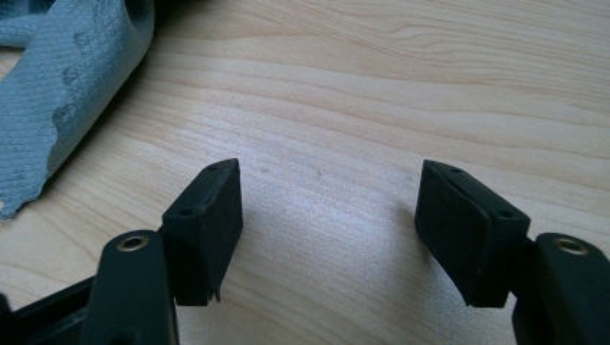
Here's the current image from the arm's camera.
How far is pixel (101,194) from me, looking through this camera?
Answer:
approximately 0.111 m
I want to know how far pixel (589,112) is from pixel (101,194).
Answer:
approximately 0.196 m
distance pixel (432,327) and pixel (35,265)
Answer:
approximately 0.124 m
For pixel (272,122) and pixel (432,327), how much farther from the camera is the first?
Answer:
approximately 0.036 m
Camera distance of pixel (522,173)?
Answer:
approximately 0.116 m
